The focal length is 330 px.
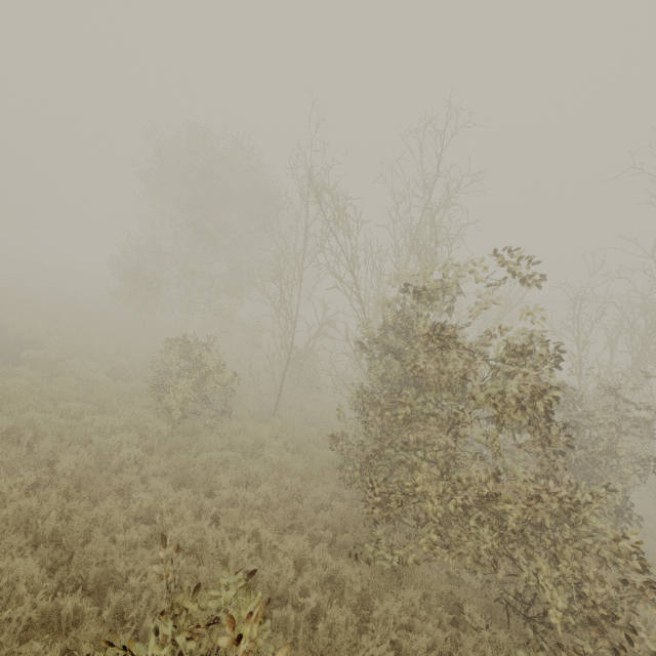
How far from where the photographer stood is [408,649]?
5.18 metres

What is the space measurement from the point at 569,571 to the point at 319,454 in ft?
24.5

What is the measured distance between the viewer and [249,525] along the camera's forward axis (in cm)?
649

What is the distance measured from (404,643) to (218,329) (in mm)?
20584

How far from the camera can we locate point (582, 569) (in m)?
5.82

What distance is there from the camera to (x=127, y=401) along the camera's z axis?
11133 millimetres

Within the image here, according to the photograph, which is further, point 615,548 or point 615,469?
point 615,469

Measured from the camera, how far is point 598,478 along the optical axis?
903cm

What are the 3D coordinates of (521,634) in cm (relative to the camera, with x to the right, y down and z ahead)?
(351, 558, 596)

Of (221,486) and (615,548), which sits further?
(221,486)

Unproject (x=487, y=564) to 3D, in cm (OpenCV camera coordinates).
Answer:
(283, 420, 583)

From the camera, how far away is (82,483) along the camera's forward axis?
21.0 feet

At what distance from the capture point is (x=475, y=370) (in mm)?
5195

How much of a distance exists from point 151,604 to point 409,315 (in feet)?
22.3

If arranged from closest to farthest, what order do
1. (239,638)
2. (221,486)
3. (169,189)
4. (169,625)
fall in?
(239,638)
(169,625)
(221,486)
(169,189)

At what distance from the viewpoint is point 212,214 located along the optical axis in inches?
749

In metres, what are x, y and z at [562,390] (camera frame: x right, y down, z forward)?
(6.29, 1.67, 8.81)

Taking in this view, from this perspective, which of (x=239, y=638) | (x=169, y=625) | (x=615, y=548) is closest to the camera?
(x=239, y=638)

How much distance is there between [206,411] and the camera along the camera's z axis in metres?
11.3

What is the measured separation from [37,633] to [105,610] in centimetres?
72

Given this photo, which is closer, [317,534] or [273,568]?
[273,568]

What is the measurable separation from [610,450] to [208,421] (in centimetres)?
1179
